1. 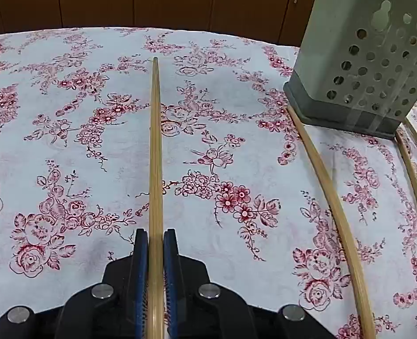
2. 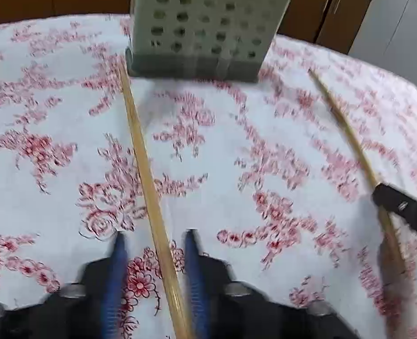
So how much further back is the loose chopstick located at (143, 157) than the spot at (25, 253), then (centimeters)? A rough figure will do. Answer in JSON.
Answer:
{"result_cm": 5}
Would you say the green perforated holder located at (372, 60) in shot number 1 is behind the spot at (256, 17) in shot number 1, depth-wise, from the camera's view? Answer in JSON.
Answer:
{"result": false}
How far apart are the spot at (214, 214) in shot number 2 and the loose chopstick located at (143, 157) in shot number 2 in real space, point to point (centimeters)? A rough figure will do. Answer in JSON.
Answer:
{"result_cm": 5}
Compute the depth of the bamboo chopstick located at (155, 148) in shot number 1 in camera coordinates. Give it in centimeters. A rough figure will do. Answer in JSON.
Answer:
{"result_cm": 16}
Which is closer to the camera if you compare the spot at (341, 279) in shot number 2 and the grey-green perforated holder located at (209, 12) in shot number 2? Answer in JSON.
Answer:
{"result": "spot at (341, 279) in shot number 2"}
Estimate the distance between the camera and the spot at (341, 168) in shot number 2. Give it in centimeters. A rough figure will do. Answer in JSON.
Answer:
{"result_cm": 22}
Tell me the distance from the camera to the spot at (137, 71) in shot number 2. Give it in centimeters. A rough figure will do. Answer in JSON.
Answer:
{"result_cm": 22}
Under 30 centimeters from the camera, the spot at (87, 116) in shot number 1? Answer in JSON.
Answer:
{"result": true}
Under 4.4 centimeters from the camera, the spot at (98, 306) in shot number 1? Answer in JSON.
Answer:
{"result": false}
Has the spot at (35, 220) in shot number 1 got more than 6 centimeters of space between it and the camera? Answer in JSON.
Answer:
{"result": true}
